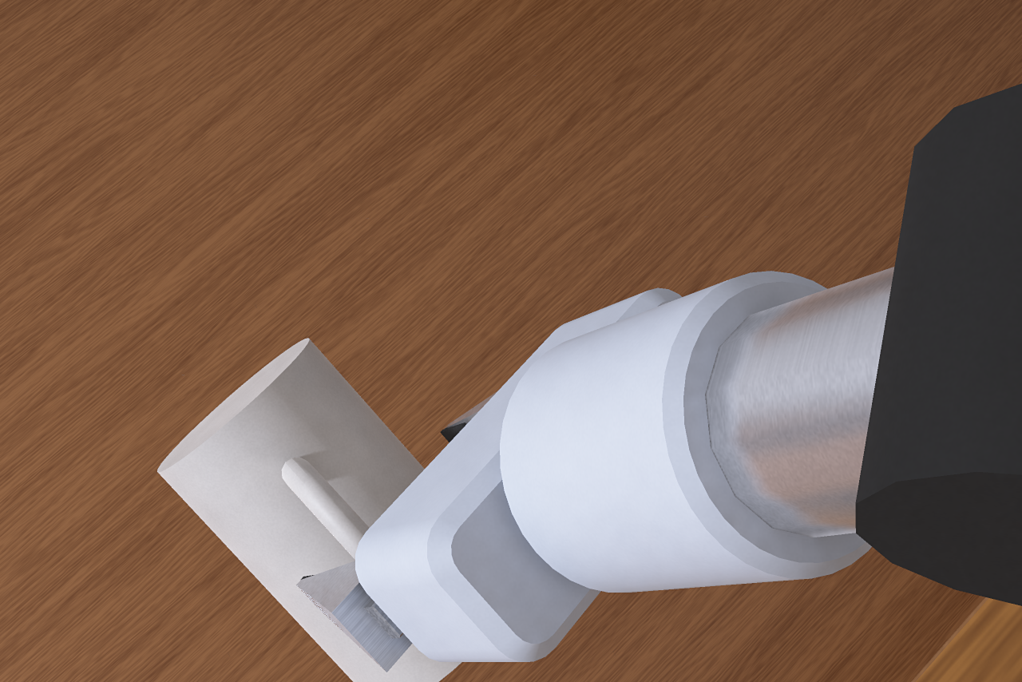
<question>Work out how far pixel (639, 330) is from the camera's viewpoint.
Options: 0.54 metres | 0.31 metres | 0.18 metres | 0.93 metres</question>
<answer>0.31 metres</answer>
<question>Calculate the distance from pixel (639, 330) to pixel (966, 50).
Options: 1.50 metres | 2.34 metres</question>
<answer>1.50 metres</answer>
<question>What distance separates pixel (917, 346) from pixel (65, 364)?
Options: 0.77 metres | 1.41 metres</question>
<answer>1.41 metres</answer>
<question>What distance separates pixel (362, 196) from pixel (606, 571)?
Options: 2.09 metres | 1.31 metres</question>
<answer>1.31 metres</answer>
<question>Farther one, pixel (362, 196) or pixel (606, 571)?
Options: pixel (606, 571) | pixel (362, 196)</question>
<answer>pixel (362, 196)</answer>
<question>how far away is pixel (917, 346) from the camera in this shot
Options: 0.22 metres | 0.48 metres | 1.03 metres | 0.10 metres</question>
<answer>0.22 metres</answer>
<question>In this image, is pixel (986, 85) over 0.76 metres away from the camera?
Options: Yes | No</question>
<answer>Yes</answer>
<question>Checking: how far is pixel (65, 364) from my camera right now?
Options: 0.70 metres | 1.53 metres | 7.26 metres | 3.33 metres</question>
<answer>1.53 metres</answer>
